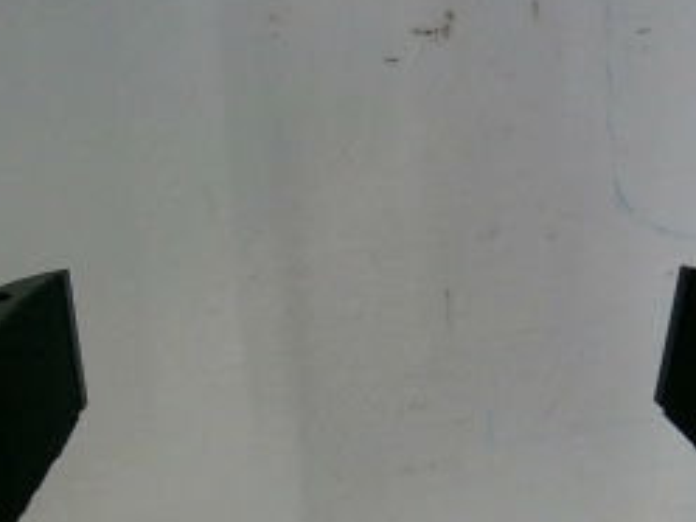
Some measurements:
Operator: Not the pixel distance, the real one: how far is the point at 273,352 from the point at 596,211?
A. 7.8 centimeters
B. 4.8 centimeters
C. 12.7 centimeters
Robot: C. 12.7 centimeters
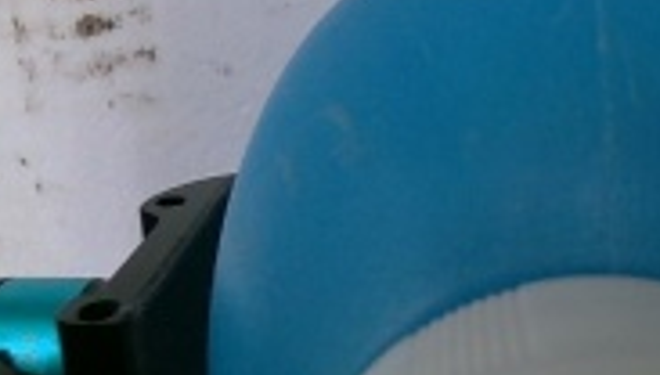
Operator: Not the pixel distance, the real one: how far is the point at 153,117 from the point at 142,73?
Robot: 1.2 centimeters
